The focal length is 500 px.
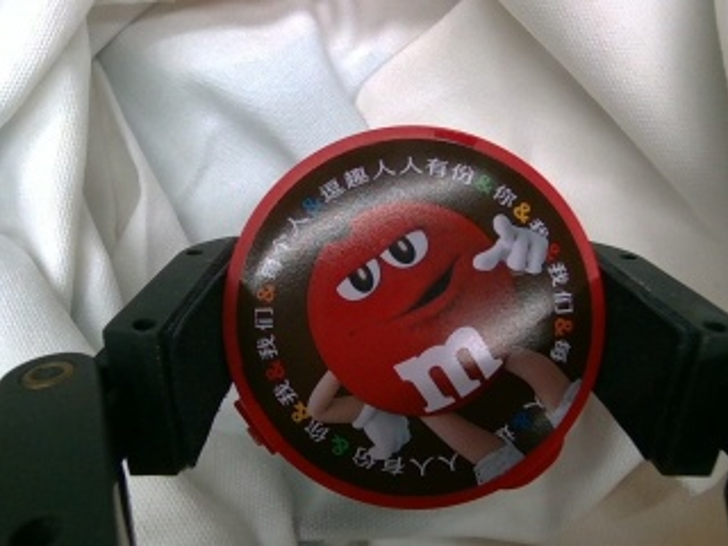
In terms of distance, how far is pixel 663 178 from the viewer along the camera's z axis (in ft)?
0.468

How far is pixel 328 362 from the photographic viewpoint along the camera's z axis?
0.228ft

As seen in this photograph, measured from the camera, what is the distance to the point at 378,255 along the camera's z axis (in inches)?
2.78

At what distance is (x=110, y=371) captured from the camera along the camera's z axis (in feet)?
0.232

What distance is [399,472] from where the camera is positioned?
6.9 cm

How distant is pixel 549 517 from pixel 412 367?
0.305 ft

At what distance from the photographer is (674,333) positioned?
0.228 ft

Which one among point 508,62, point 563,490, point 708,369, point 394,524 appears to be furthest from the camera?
point 508,62

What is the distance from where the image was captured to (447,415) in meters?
0.069

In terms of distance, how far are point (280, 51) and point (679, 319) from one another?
0.145 meters

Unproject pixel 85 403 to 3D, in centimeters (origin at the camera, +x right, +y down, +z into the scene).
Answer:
(-3.5, 1.6, 6.2)

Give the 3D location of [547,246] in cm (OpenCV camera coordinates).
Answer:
(2.7, -0.4, 7.1)

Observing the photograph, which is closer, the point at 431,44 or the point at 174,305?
the point at 174,305

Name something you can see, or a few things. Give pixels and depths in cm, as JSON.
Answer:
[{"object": "tote bag", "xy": [62, 171], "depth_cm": 13.4}, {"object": "round red tin", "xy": [415, 312], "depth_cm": 7.0}]

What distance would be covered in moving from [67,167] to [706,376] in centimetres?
15.0

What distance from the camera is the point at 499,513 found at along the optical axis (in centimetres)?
12.9

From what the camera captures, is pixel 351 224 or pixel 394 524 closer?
pixel 351 224

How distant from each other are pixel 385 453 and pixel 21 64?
0.131 meters
